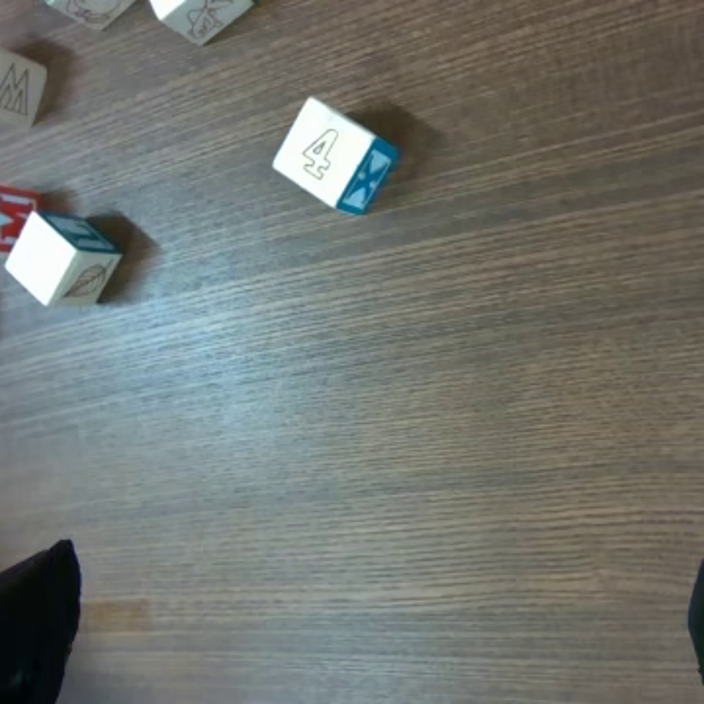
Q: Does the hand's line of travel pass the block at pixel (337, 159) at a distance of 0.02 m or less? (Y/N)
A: N
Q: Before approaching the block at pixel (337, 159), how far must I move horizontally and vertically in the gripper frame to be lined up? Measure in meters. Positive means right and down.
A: (-0.018, -0.039)
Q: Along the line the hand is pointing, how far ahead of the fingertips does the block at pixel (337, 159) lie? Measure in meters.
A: 0.165
